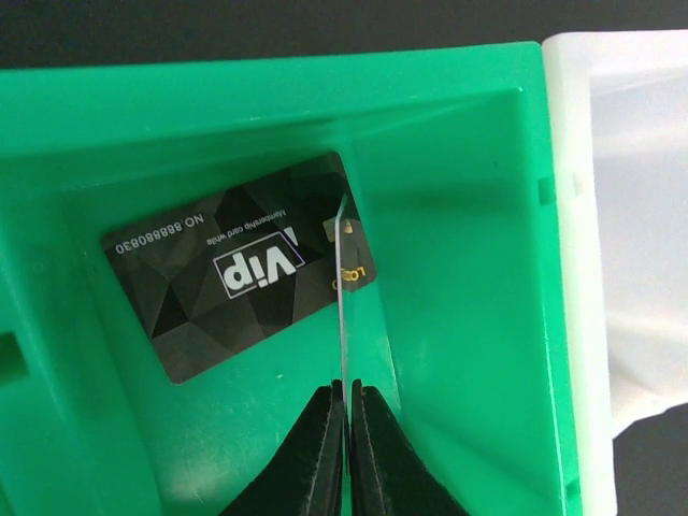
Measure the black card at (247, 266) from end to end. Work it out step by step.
Actual size: about 8.4 cm
Opposite edges: (136, 311), (359, 222)
Size in pixels = sqrt((359 - 136)^2 + (311 - 222)^2) = 240 px
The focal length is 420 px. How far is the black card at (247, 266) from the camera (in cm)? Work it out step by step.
Depth = focal length * actual size / size in pixels = 420 * 8.4 / 240 = 14.7 cm
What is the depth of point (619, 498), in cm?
29.4
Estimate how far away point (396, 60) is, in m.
0.080
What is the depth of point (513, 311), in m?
0.117
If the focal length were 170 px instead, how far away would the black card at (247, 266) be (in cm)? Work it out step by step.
Depth = focal length * actual size / size in pixels = 170 * 8.4 / 240 = 6.0 cm
